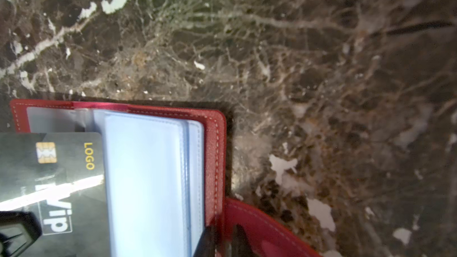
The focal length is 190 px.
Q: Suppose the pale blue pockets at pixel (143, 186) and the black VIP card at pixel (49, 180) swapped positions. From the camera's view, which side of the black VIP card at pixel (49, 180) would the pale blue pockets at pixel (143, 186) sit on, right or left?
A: left
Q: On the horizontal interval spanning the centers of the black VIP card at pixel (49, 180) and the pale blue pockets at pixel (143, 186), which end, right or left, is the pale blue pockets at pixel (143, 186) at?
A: right
